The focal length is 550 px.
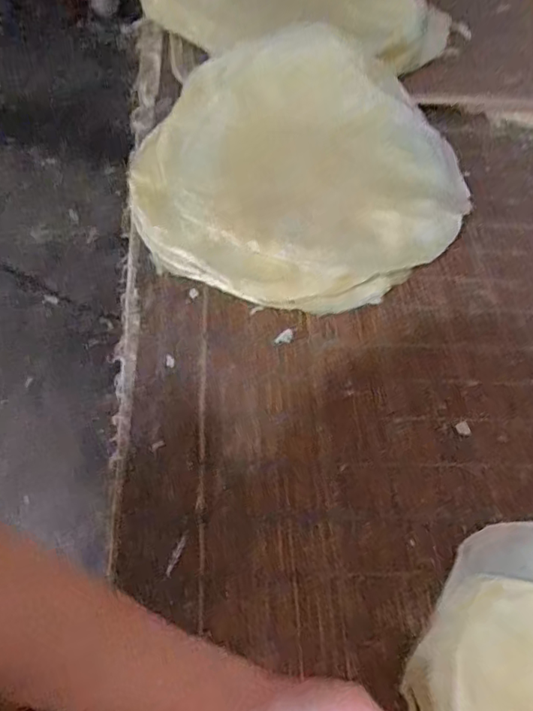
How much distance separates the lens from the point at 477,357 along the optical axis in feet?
1.932

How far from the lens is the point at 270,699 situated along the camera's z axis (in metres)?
0.308

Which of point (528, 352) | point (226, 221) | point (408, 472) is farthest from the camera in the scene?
point (226, 221)

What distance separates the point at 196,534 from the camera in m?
0.463

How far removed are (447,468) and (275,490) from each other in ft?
0.542

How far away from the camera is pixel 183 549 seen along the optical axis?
456 mm

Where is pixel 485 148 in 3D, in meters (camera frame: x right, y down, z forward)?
(0.310, -0.293, 0.786)

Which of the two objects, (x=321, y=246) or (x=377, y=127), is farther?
(x=377, y=127)

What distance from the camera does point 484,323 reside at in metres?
0.612

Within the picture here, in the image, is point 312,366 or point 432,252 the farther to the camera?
point 432,252

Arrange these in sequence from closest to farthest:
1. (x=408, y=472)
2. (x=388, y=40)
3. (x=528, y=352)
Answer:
(x=408, y=472) → (x=528, y=352) → (x=388, y=40)

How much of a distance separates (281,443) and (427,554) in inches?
6.20

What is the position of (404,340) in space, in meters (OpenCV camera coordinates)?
(0.148, -0.016, 0.593)

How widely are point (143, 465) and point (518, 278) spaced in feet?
1.589

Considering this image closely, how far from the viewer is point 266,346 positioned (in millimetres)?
567

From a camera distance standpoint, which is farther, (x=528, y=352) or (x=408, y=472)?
(x=528, y=352)

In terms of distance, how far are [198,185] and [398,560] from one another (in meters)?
0.472

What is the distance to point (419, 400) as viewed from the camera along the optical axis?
1.821 feet

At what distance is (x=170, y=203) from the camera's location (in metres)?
0.648

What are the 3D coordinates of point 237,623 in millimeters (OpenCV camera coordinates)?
(-22, 206, 426)

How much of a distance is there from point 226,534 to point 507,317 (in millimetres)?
394

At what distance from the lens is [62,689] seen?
0.296 m

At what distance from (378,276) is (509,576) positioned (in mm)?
324
